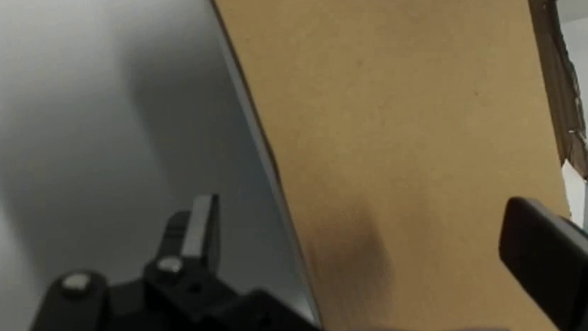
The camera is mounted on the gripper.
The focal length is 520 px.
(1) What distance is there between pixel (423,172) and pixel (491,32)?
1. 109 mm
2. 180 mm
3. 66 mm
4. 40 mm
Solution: 3
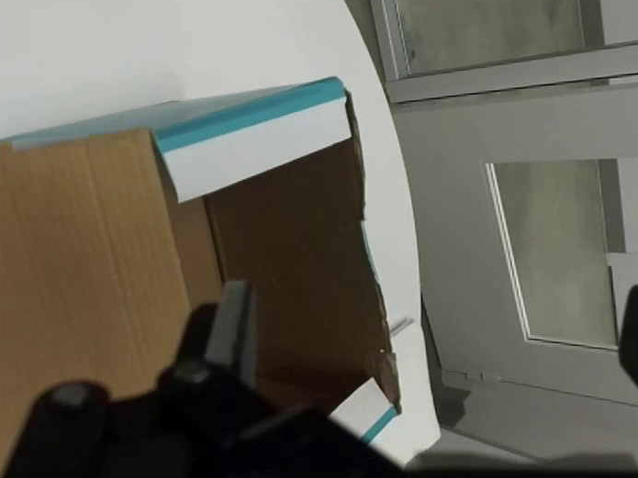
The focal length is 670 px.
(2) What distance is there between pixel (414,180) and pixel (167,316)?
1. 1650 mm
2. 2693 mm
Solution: 1
